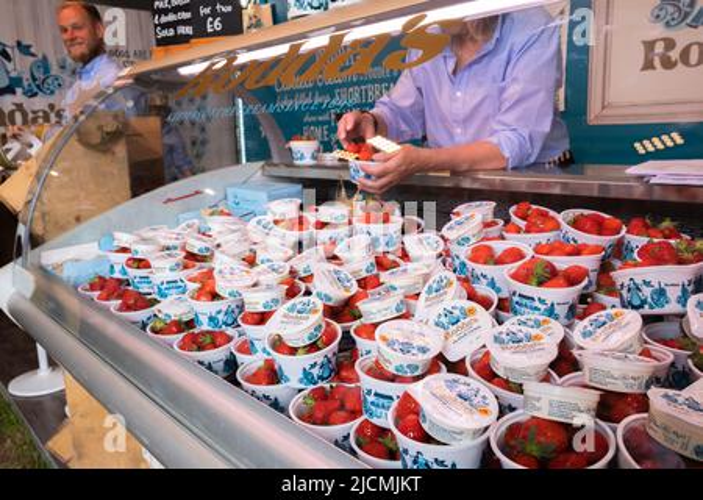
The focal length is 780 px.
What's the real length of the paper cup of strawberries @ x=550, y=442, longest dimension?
approx. 9.8 centimetres
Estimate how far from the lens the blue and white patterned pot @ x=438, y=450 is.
approx. 63.2 centimetres
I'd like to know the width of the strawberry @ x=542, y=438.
approx. 3.9 centimetres
